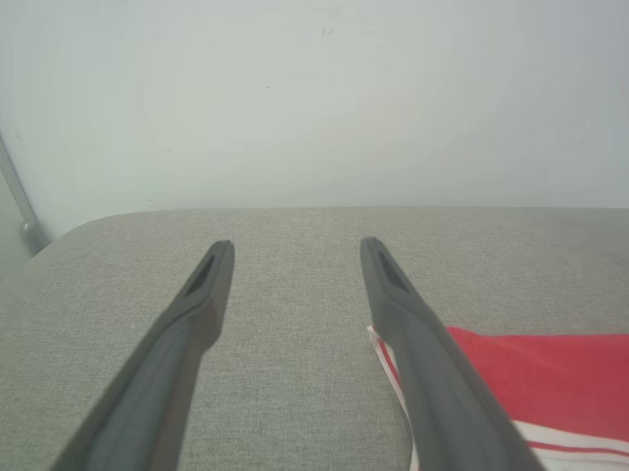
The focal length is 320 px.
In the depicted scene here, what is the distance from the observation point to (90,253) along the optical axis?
15.42 inches

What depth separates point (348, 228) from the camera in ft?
1.42

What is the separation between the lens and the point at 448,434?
55 mm

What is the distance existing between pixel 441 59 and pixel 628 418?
0.57 metres

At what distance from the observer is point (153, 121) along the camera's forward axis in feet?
2.00

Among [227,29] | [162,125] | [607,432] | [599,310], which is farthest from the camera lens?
[162,125]

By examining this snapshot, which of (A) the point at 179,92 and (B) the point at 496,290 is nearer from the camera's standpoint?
(B) the point at 496,290

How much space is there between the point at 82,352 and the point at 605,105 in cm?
92.2

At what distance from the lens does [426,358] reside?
0.215 ft

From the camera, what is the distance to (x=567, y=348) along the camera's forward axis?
25.7 cm

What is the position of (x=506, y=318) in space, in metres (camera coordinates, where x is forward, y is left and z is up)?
(0.287, -0.172, -0.075)

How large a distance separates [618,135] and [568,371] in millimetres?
678

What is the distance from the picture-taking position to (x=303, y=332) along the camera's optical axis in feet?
0.90

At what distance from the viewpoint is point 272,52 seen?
1.813 feet

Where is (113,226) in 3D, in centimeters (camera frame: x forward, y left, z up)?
(46.0, 29.2, 1.3)

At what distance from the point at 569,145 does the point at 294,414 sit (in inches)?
30.06

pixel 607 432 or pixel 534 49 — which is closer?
pixel 607 432

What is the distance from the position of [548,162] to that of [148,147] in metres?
0.83

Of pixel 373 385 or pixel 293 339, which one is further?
pixel 293 339

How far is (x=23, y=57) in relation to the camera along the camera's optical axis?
0.54 m

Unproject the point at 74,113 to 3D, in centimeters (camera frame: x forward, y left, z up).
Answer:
(59.8, 46.5, 23.7)

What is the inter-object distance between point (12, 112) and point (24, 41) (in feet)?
0.47

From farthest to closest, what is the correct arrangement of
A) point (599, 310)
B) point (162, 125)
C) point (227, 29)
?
point (162, 125) → point (227, 29) → point (599, 310)
